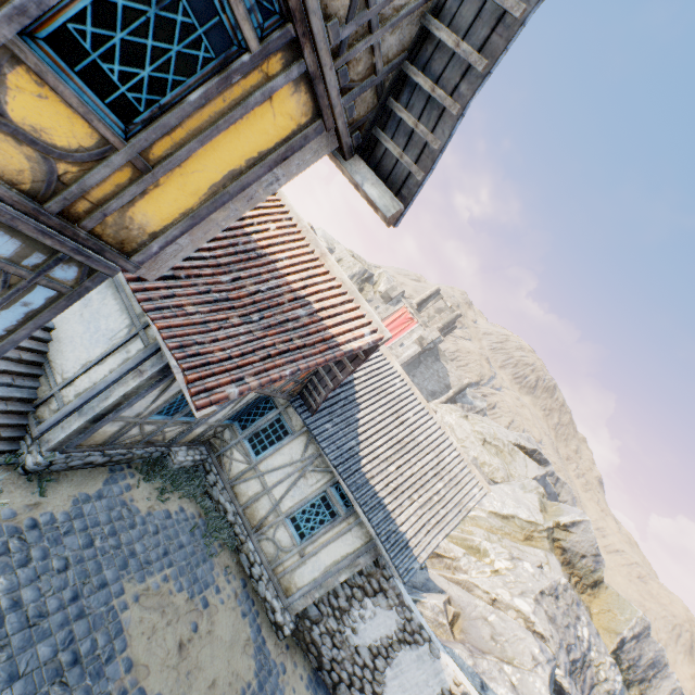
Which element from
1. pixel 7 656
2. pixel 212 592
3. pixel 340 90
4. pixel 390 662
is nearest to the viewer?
pixel 340 90

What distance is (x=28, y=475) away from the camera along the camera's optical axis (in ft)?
18.8

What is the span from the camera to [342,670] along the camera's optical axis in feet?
29.3

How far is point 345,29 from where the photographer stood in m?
3.26

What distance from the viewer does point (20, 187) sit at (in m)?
2.90

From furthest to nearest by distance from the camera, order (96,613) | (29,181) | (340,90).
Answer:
(96,613)
(340,90)
(29,181)

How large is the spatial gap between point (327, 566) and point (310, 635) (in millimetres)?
1955

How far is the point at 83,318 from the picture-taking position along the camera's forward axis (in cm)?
622

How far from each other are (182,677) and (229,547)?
3035 millimetres

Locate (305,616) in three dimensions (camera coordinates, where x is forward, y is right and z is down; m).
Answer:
(8.96, -1.08, 6.93)

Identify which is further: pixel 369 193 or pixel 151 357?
pixel 151 357

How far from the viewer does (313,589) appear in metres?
8.72

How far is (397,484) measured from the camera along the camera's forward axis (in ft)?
30.5

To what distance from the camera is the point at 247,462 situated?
32.1 ft

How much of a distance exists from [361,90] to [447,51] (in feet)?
3.13

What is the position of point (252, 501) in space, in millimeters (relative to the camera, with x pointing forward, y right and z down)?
(9484, -2593, 4194)

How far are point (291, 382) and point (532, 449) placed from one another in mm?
41144

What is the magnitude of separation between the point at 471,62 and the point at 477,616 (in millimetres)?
20319

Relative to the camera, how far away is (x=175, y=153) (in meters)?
3.36

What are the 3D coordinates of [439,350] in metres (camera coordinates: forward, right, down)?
(45.56, 12.03, 0.36)

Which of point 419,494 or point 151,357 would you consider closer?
point 151,357

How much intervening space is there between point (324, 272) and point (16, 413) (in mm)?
5948
